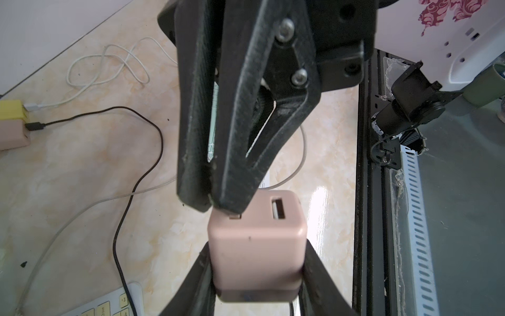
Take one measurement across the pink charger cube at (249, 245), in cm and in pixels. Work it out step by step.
Real size: about 3.7 cm
Edges: (209, 245), (306, 245)
Size in pixels = 306 - 209 = 97 px
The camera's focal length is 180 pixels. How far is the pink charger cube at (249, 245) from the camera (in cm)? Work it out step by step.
Depth = focal length * real size / size in pixels = 180 * 3.7 / 97 = 6.9 cm
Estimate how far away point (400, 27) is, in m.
0.527
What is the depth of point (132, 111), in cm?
35.8
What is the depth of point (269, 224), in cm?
6.7
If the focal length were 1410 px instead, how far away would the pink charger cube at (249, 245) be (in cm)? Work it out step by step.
Depth = focal length * real size / size in pixels = 1410 * 3.7 / 97 = 53.8 cm
